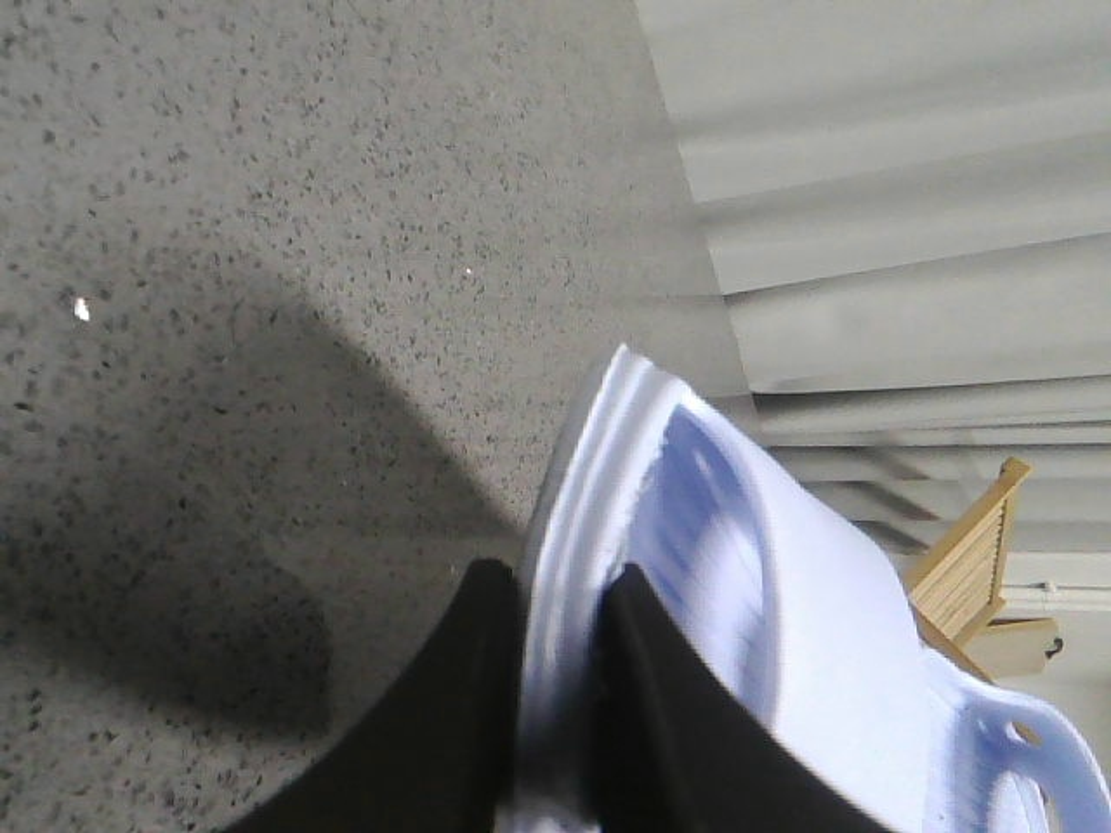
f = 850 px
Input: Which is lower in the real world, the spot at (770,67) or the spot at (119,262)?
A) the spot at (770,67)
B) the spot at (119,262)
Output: B
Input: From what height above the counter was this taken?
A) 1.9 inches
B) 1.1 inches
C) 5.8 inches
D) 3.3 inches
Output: C
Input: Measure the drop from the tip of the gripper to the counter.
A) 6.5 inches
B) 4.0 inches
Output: B
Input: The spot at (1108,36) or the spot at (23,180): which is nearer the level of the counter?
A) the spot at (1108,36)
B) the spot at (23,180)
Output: B
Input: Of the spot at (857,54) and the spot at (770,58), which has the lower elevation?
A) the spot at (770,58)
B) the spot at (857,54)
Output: A
